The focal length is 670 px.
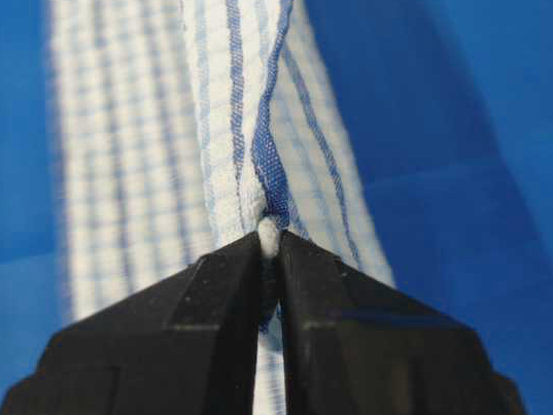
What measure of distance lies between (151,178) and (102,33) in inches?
3.52

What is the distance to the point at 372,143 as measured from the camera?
0.942ft

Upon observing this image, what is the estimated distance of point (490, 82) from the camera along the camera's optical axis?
0.965 feet

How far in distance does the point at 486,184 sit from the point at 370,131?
0.05 metres

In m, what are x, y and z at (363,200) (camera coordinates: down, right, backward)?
(-0.003, 0.036, -0.276)

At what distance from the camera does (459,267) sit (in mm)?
258

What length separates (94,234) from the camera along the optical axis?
0.929 ft

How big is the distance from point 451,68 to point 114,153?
155mm

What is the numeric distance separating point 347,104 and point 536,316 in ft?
0.39

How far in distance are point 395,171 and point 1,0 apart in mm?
232

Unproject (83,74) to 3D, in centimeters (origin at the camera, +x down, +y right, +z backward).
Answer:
(-6.4, -9.3, -32.3)

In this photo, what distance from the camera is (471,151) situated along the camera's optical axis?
28.0 centimetres

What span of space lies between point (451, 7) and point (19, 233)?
0.22m

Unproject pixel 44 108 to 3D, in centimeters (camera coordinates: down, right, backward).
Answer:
(-4.7, -11.0, -31.8)

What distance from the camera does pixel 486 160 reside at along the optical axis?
0.911 ft

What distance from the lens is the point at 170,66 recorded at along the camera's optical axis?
0.32m

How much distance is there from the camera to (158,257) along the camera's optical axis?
27.1 centimetres

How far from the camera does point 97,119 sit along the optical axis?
1.016 feet
